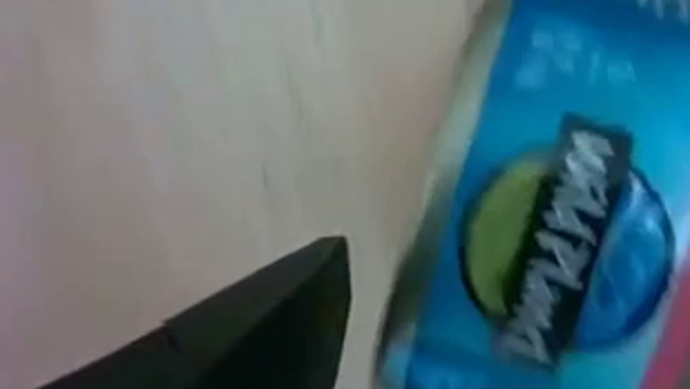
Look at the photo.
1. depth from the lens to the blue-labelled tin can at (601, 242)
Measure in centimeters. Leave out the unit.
8.0
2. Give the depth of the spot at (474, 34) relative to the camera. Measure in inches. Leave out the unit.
3.6
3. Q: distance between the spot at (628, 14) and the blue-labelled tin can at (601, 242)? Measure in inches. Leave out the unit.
1.2
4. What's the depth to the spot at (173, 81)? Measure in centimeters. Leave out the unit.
17.1
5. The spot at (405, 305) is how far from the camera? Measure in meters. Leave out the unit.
0.091
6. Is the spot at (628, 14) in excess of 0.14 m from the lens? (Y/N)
N
